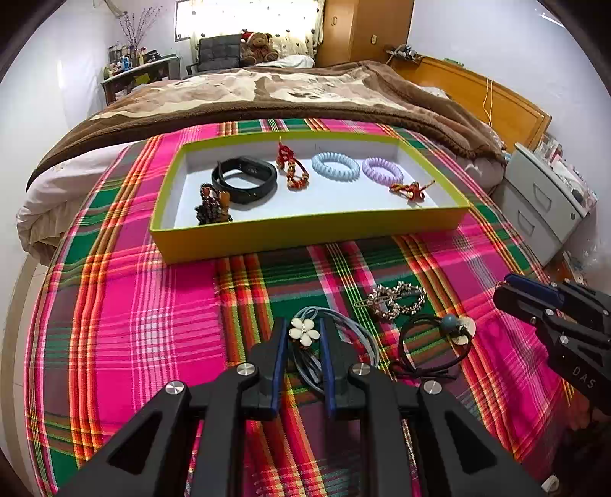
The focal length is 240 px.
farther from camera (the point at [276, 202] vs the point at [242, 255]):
The point at [276, 202].
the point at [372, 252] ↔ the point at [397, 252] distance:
2.3 centimeters.
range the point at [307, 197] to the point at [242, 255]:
8.4 centimeters.
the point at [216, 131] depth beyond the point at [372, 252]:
12.6 centimeters.
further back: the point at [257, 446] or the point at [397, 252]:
The point at [397, 252].
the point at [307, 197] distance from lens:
20.8 centimeters.
